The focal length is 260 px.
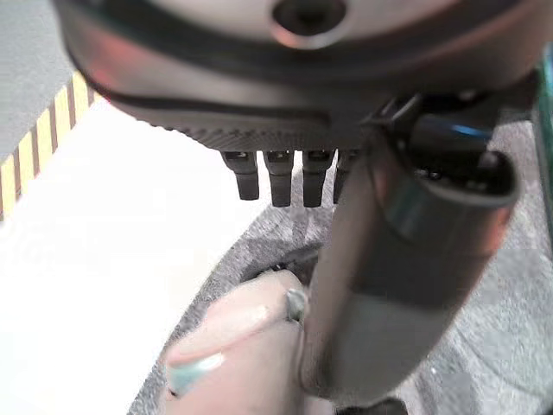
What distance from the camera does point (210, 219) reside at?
506 mm

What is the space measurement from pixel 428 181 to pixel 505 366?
24.14 inches

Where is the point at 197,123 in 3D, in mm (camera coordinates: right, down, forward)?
(-24, -24, 67)

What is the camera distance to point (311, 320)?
0.100 metres

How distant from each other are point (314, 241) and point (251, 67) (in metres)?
0.457

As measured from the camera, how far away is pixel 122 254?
50.6cm

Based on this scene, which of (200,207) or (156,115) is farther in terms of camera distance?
(200,207)

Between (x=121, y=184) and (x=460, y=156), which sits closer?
(x=460, y=156)

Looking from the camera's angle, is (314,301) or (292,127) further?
(314,301)

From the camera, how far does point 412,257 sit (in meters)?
0.062

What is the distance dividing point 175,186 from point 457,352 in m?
0.610

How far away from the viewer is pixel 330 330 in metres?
0.087

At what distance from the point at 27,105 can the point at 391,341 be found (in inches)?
30.40

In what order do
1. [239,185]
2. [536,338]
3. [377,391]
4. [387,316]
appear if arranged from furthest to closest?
[536,338]
[239,185]
[377,391]
[387,316]

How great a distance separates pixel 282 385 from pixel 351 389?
47 mm

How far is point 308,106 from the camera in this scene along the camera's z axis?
0.192ft

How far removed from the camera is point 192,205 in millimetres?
509

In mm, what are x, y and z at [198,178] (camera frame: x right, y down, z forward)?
(-180, -79, 514)

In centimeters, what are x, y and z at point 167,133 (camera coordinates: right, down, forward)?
(-24.4, -16.9, 52.1)

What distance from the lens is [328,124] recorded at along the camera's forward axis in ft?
0.215

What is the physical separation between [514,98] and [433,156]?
19 millimetres

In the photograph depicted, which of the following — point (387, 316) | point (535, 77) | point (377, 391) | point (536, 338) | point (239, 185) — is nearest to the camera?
point (535, 77)

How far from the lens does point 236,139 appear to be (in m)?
0.080
